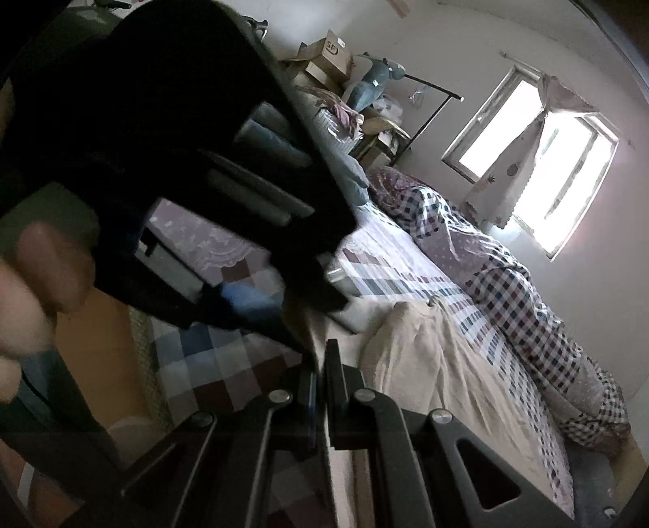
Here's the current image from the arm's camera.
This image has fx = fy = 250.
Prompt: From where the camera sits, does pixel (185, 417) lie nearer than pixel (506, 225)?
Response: Yep.

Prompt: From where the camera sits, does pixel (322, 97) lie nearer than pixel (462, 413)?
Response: Nope.

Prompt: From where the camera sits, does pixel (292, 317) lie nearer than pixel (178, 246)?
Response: Yep.

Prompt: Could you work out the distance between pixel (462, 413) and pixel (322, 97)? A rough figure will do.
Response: 133 centimetres.

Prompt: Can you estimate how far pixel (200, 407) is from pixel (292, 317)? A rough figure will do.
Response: 10 centimetres.

